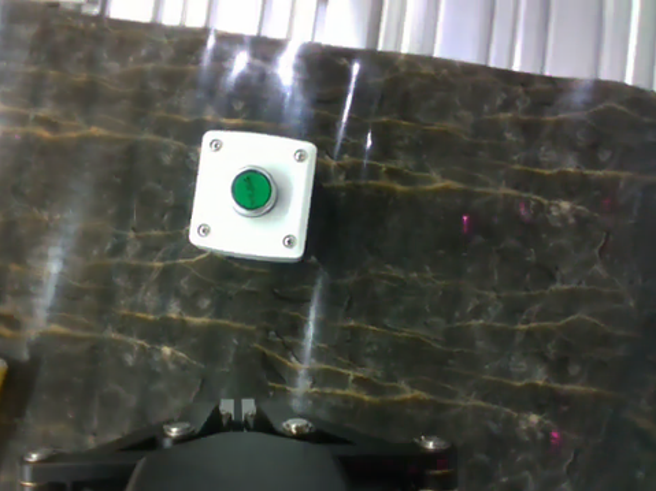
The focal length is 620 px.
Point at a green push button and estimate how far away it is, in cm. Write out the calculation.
Position in the image: (252, 189)
Edge pixels: (253, 168), (253, 215)
Apparent size = 215 - 168 = 47 px
Actual size ~ 2.7 cm
Distance from the camera = focal length * actual size / apparent size = 620 * 2.7 / 47 = 35.6 cm
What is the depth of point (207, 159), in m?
0.369
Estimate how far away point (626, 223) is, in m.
0.426
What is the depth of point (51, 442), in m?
0.430
